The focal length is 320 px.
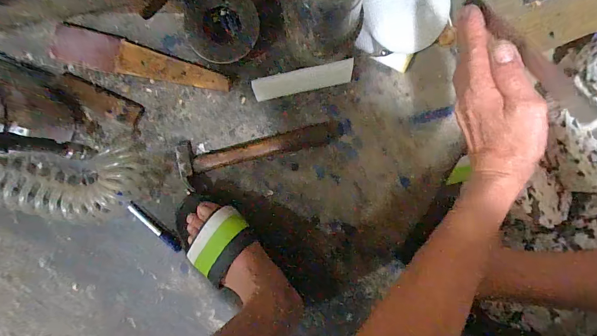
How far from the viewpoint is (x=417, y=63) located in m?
0.497

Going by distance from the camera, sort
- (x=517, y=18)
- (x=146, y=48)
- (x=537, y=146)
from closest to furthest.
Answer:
1. (x=537, y=146)
2. (x=517, y=18)
3. (x=146, y=48)

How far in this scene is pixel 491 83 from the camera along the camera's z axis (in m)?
0.277

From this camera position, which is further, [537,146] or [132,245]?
[132,245]

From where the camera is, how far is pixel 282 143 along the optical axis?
0.521 m

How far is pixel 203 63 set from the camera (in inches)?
19.77

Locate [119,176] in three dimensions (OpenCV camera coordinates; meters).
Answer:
(-0.273, 0.014, 0.493)

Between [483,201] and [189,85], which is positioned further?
[189,85]

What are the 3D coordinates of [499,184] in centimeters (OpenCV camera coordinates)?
(17.1, 1.4, 27.6)

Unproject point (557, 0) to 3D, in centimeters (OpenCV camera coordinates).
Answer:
(33.0, -21.4, 41.2)

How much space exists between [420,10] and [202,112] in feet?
1.188

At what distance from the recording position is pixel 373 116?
0.516 metres

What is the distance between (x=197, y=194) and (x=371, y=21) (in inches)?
14.35

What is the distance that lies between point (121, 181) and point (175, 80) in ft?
0.582

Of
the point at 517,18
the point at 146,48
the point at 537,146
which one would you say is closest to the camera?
the point at 537,146

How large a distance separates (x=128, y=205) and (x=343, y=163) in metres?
0.348

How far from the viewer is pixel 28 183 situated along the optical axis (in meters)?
0.498

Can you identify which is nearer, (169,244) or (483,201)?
(483,201)

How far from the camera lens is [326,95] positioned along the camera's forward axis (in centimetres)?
51.0

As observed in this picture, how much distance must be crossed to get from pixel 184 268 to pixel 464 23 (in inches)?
20.05

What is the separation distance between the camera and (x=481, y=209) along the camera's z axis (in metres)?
0.278

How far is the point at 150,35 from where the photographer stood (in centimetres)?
50.1

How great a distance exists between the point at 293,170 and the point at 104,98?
0.325m
